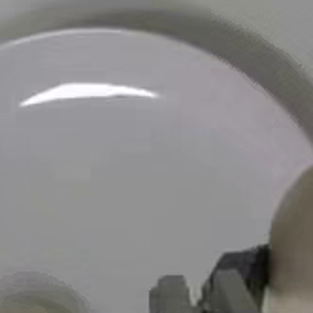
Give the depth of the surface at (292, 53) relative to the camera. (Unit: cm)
Approx. 40.9cm
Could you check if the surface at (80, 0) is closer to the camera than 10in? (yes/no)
No
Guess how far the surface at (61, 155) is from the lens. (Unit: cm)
Approx. 44.6cm
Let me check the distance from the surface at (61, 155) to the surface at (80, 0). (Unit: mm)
Approx. 103mm
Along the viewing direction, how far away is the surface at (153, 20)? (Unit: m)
Approx. 0.423m
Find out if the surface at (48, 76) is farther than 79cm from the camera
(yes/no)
No
